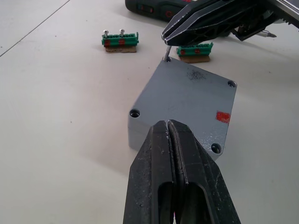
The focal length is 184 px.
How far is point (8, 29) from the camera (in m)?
0.252
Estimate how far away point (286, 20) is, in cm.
13.0
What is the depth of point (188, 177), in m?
0.057
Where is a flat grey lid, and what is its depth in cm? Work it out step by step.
Pixel: (191, 101)
Edges: (135, 100), (229, 120)
Size in pixels = sqrt((229 - 135)^2 + (120 - 100)^2) = 96 px
Actual size ≈ 7.4 cm
Distance = focal length * actual size / size in pixels = 184 * 7.4 / 96 = 14.2 cm
